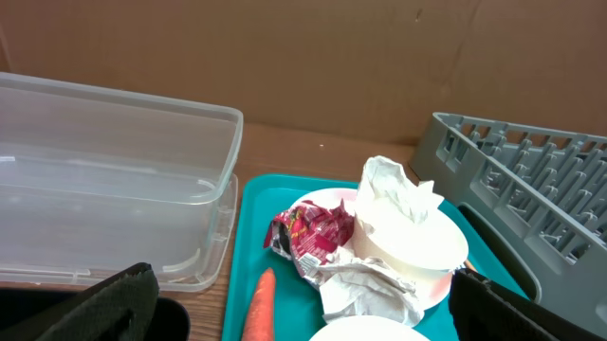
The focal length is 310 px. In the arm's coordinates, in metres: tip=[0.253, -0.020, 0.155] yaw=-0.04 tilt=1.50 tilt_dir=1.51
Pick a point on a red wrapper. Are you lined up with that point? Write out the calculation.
Red wrapper: at (310, 228)
Spot straight below the gripper: below the picture
Offset right in the picture ≈ 0.034 m
Offset up in the picture ≈ 0.182 m
Picture right, in the arm's axes = (cos(yaw), sin(yaw)) = (cos(-0.04), sin(-0.04)) = (0.999, -0.040)
Picture up, in the arm's axes = (-sin(yaw), cos(yaw)) = (0.040, 0.999)
Move = offset right × picture right + offset up × picture up = 0.034 × (0.999, -0.040) + 0.182 × (0.040, 0.999) = (0.041, 0.180) m
Target = tip + move = (0.253, -0.020) + (0.041, 0.180) = (0.294, 0.160) m
Length of the move = √(0.041² + 0.180²) = 0.185 m
Lined up (within 0.02 m)? 0.185 ≥ 0.02, so no
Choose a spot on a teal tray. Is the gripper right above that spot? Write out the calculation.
Teal tray: at (272, 190)
Spot straight below the gripper: below the picture
Offset right in the picture ≈ -0.010 m
Offset up in the picture ≈ 0.282 m
Picture right, in the arm's axes = (cos(yaw), sin(yaw)) = (cos(-0.04), sin(-0.04)) = (0.999, -0.040)
Picture up, in the arm's axes = (-sin(yaw), cos(yaw)) = (0.040, 0.999)
Move = offset right × picture right + offset up × picture up = -0.010 × (0.999, -0.040) + 0.282 × (0.040, 0.999) = (0.001, 0.282) m
Target = tip + move = (0.253, -0.020) + (0.001, 0.282) = (0.254, 0.262) m
Length of the move = √(0.001² + 0.282²) = 0.282 m
Lined up (within 0.02 m)? 0.282 ≥ 0.02, so no
